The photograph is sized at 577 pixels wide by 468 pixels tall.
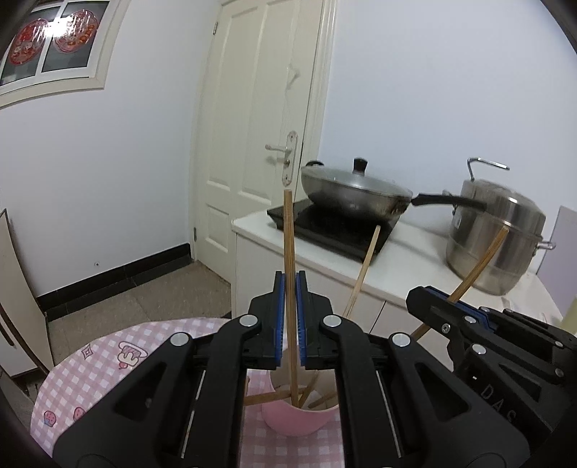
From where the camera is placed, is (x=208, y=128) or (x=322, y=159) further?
(x=208, y=128)

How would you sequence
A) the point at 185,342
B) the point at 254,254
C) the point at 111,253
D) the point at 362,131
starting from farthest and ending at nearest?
the point at 111,253 > the point at 362,131 > the point at 254,254 > the point at 185,342

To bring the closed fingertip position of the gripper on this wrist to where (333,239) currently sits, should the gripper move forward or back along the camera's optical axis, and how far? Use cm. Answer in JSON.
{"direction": "forward", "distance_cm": 32.3}

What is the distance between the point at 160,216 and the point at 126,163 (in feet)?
1.55

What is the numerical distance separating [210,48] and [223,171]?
3.024 ft

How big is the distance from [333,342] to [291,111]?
1.01 metres

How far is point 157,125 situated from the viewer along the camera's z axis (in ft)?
3.79

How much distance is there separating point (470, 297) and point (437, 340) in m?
0.13

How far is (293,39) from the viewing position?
80.9 cm

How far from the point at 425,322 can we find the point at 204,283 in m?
1.54

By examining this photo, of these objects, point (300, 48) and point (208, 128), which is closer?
point (300, 48)

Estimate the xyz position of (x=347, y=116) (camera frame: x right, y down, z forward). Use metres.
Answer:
(0.229, -0.418, 0.792)

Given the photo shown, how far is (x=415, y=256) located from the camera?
1.668ft

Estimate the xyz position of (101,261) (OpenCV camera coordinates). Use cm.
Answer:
(-125.8, 26.4, 107.2)

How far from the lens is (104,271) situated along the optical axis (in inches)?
43.30

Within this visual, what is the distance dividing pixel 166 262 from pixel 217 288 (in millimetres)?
503

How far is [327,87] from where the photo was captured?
2.626ft

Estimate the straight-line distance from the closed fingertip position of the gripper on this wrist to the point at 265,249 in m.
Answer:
0.37

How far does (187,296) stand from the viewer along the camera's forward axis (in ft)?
4.17

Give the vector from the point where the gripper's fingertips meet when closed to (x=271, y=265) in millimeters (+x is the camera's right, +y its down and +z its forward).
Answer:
(-42, 64, 369)

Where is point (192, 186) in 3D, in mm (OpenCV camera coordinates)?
(-710, -262, 1497)

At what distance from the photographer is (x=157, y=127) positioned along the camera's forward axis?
1.16 m

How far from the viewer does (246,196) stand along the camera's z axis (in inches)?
47.25

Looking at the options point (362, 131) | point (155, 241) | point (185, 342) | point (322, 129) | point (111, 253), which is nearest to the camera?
point (185, 342)

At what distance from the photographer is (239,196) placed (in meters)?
1.23

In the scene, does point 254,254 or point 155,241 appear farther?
point 155,241

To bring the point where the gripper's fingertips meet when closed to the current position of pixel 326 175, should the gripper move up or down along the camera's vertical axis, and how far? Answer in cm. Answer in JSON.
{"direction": "up", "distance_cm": 16.6}
